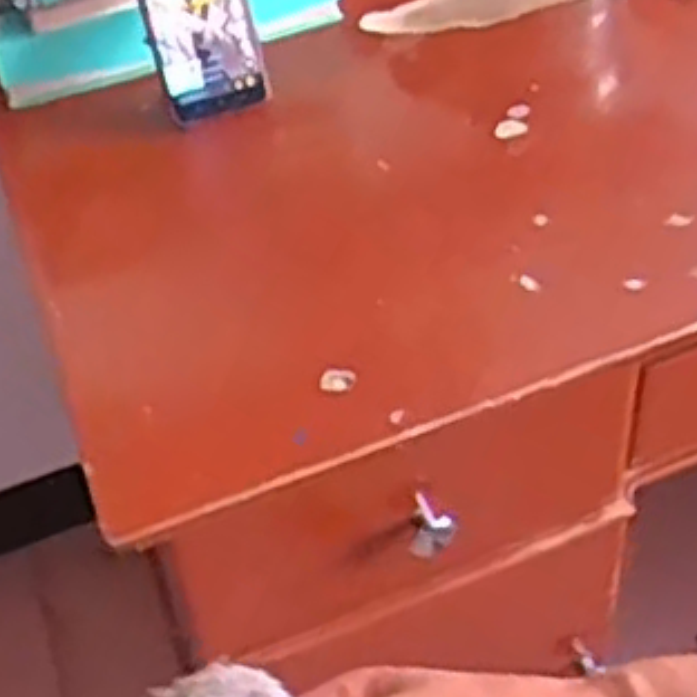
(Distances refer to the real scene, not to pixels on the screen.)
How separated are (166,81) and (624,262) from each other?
361 millimetres

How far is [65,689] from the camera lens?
1.622m

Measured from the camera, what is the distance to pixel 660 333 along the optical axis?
80.4cm

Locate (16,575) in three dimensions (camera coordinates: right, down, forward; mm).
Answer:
(-405, 272, 1610)

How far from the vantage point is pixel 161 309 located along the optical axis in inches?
43.61

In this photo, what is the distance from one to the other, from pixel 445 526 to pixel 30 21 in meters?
0.471

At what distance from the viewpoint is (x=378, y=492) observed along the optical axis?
0.861 meters

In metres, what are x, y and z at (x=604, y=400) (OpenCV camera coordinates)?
(0.176, 0.035, 0.885)

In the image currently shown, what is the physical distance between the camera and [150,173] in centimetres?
102.1

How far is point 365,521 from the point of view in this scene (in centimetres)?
87.0

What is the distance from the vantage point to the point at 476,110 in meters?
1.084

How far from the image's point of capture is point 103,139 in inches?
39.19

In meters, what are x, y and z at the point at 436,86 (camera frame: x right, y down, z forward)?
(0.075, -0.222, 1.060)

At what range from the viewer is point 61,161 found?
1.008 m
